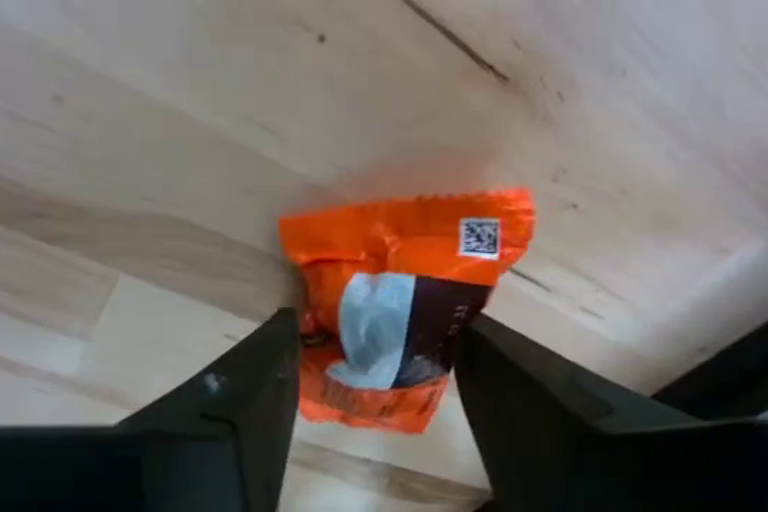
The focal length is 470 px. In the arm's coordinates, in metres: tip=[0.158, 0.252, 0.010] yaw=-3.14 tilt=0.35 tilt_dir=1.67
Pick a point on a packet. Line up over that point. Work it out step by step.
Packet: at (404, 260)
Going straight down, the gripper lands at: (387, 331)
Gap right in the image ≈ 0.001 m
Gap up in the image ≈ 0.026 m
Image right, in the arm's axes = (cos(yaw), sin(yaw)) = (cos(-3.14), sin(-3.14)) = (-1.000, -0.002)
Image up, in the arm's axes = (-sin(yaw), cos(yaw)) = (0.002, -1.000)
Move = gap right × image right + gap up × image up = 0.001 × (-1.000, -0.002) + 0.026 × (0.002, -1.000) = (-0.001, -0.026) m
Target = tip + move = (0.158, 0.252) + (-0.001, -0.026) = (0.157, 0.226) m
Distance to move = √((-0.001)² + (-0.026)²) = 0.026 m
Lined up already (within 0.02 m)? 0.026 ≥ 0.02, so no
